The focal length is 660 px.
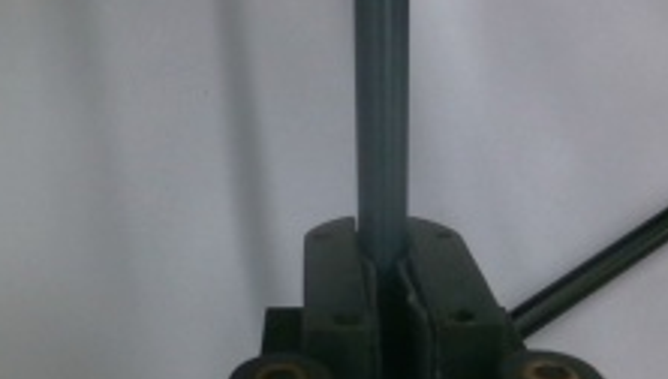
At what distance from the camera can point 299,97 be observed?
0.593 feet

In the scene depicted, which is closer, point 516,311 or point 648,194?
point 516,311

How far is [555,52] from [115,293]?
0.452 feet

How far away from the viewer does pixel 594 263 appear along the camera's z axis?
157 millimetres

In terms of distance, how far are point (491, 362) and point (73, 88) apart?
14.6 cm

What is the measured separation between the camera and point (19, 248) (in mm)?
156

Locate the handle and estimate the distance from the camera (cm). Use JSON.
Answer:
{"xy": [380, 55], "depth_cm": 8.3}

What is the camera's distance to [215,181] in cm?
16.7

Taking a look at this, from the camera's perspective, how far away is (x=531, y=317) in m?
0.148

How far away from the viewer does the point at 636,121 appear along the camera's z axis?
0.600ft

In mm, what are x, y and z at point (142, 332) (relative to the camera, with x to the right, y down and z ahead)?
(-44, 33, 149)

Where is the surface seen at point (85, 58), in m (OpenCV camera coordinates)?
(-0.069, -0.036, 0.183)

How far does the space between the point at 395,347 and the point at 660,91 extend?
14.2 cm

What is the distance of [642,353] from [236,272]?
98 mm

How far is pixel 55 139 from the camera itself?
0.170 meters

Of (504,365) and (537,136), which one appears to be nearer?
(504,365)

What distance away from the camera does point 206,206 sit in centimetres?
16.4

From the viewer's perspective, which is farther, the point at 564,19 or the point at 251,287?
the point at 564,19
